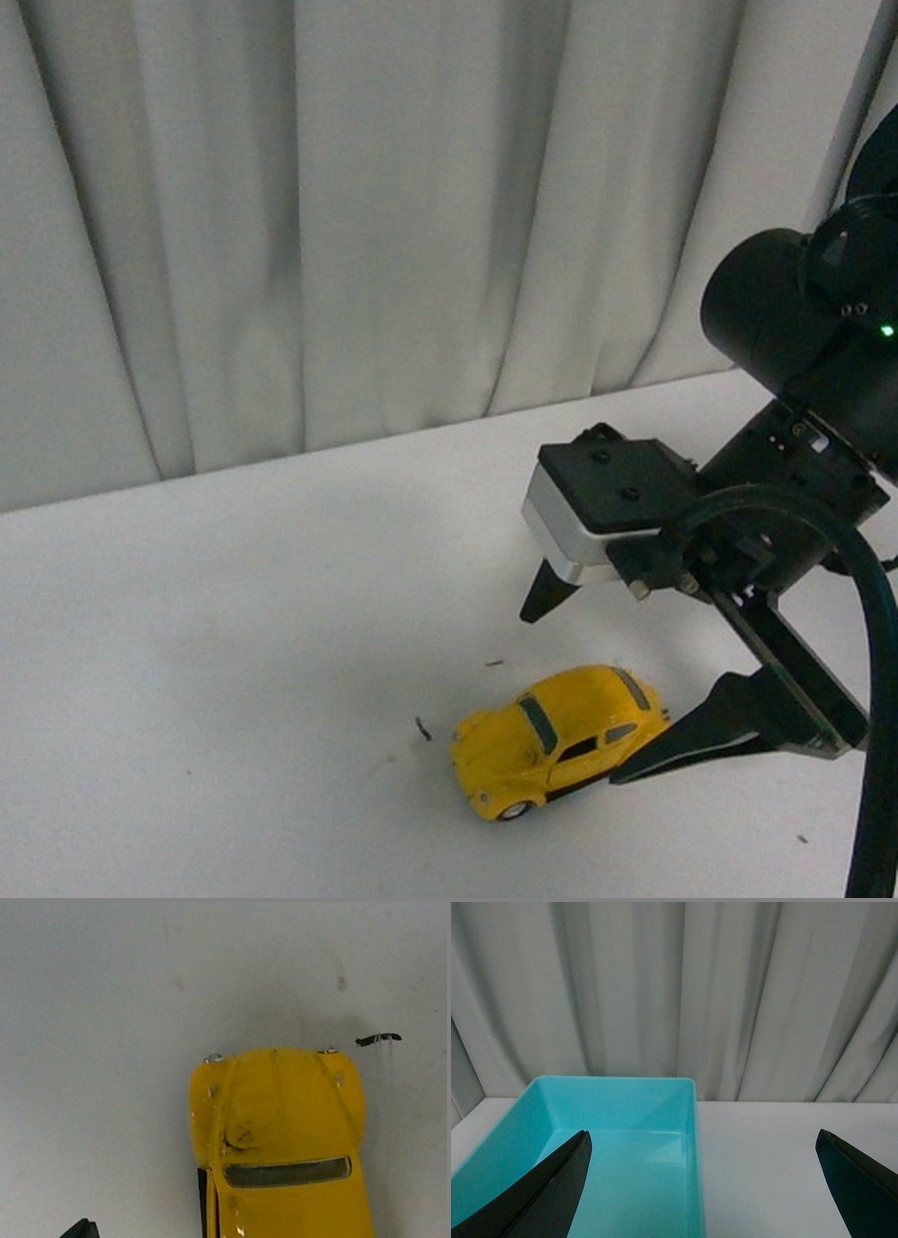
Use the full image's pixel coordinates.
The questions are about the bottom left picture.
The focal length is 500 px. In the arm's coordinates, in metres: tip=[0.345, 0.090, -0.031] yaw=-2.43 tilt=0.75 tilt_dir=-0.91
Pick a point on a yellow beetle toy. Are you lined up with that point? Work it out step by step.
Yellow beetle toy: at (287, 1218)
Going straight down, the gripper lands at: (272, 1223)
Error right in the picture: about 0.003 m
Error up in the picture: about 0.001 m
Picture right, in the arm's axes = (cos(yaw), sin(yaw)) = (cos(-2.43), sin(-2.43)) = (-0.757, -0.653)
Picture up, in the arm's axes = (-sin(yaw), cos(yaw)) = (0.653, -0.757)
Move = error right * picture right + error up * picture up = 0.003 * (-0.757, -0.653) + 0.001 * (0.653, -0.757) = (-0.002, -0.003) m
New position = tip + move = (0.345, 0.090) + (-0.002, -0.003) = (0.343, 0.087) m
Distance to move = sqrt((-0.002)^2 + (-0.003)^2) = 0.004 m
Lined up (within 0.02 m)? 0.004 < 0.02, so yes
